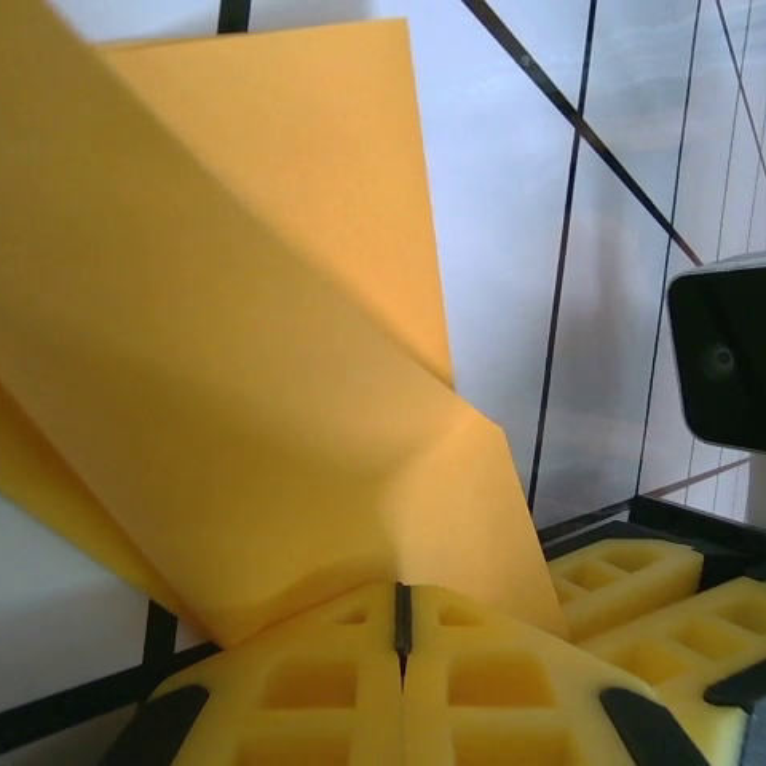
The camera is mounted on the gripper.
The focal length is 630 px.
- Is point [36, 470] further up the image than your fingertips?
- Yes.
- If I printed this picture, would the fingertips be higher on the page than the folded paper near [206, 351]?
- No.
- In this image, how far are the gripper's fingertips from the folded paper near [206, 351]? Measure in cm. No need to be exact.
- The separation between the fingertips and the folded paper near [206, 351] measures 5 cm.
